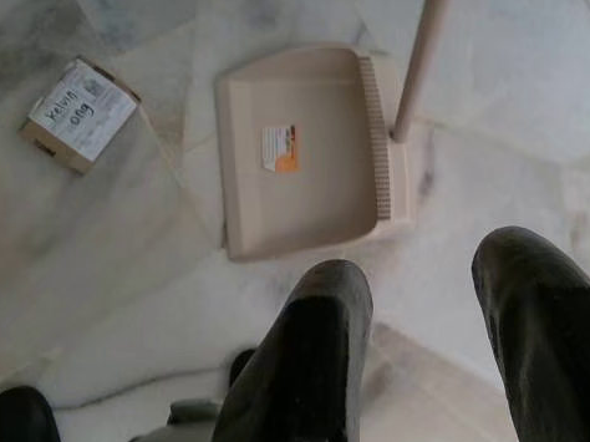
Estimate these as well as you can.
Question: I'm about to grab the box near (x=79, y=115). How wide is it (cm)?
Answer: 9.1

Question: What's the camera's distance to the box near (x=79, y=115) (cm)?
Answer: 61.9

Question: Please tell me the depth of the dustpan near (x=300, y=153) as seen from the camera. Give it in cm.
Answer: 65.8

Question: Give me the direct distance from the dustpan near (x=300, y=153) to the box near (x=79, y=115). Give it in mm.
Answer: 277

